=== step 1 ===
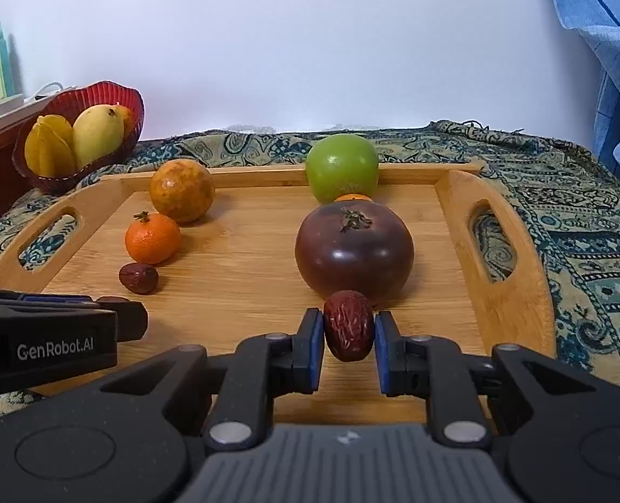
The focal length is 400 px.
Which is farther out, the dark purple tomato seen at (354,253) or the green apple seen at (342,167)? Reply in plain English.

The green apple is further.

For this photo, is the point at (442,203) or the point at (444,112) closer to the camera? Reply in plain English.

The point at (442,203) is closest.

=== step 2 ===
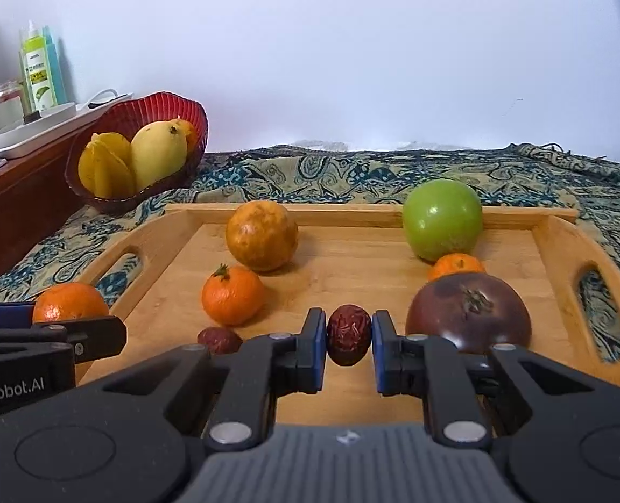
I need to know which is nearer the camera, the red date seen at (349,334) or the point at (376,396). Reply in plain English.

It's the red date seen at (349,334).

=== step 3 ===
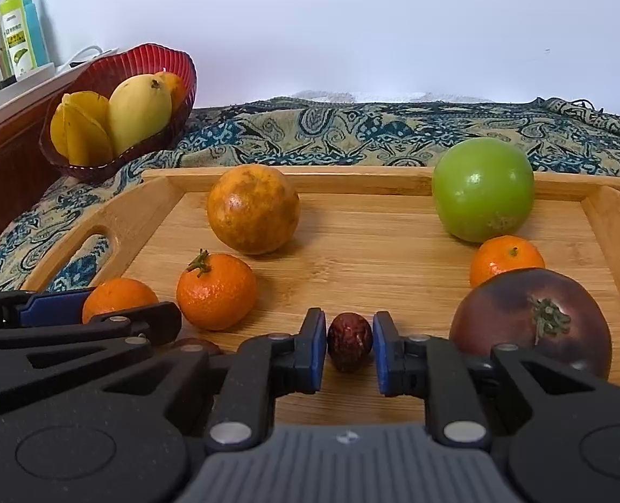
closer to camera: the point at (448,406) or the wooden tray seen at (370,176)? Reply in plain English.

Closer: the point at (448,406)

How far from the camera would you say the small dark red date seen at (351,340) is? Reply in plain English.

I'd say 15.3cm.

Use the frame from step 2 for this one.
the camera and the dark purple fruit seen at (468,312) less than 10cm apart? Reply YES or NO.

NO

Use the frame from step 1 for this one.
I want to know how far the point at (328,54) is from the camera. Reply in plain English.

Roughly 60.1cm.

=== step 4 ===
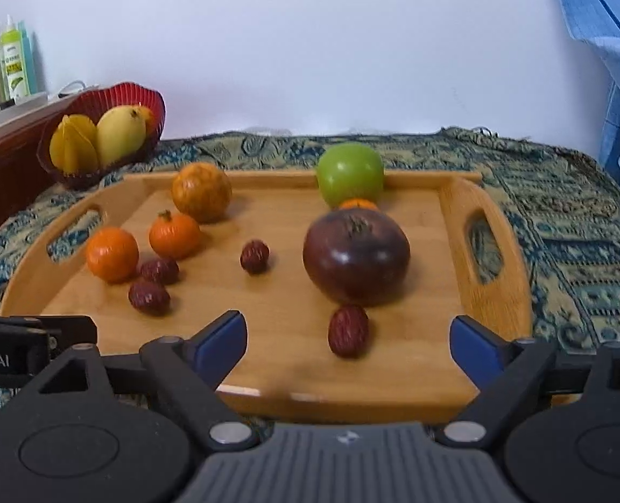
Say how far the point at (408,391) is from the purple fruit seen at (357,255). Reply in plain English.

Roughly 8.6cm in a straight line.

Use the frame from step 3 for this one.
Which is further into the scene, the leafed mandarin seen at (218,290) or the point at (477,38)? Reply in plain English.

That's the point at (477,38).

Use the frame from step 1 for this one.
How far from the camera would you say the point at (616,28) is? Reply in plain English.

35.3cm, roughly.

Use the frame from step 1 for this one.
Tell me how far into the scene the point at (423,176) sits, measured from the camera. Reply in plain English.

The point at (423,176) sits about 34.0cm away.

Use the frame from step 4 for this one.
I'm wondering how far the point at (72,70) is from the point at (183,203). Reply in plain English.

My estimate is 67.1cm.

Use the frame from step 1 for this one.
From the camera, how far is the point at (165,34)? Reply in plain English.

Roughly 60.9cm.

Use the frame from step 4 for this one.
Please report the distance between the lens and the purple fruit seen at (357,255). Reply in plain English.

That's 22.6cm.

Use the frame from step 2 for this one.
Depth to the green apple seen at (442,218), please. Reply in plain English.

Somewhere near 25.3cm.

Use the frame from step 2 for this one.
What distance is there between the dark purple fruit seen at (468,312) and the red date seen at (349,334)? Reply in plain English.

~7.5cm

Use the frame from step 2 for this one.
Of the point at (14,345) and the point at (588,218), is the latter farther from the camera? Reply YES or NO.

YES

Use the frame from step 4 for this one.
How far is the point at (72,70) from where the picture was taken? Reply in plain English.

Around 70.9cm.

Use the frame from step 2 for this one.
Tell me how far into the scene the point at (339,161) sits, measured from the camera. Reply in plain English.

It's 45.9cm away.

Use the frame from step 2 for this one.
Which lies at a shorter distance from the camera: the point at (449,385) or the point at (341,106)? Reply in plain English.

The point at (449,385), by the look of it.

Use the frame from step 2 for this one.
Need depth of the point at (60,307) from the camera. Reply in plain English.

About 16.5cm from the camera.

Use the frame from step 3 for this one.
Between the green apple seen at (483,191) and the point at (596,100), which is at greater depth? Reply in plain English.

The point at (596,100), I'd say.

